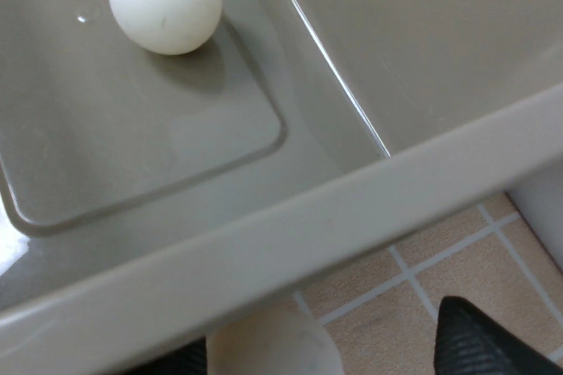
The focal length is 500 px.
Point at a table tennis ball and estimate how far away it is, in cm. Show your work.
Location: (170, 26)
Opposite edges: (120, 27), (216, 27)
Span in pixels = 216 - 120 = 96 px
Actual span: about 3.4 cm
Distance = focal length * actual span / span in pixels = 500 * 3.4 / 96 = 17.7 cm
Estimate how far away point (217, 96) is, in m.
0.191
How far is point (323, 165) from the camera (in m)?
0.185
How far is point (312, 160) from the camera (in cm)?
18.6
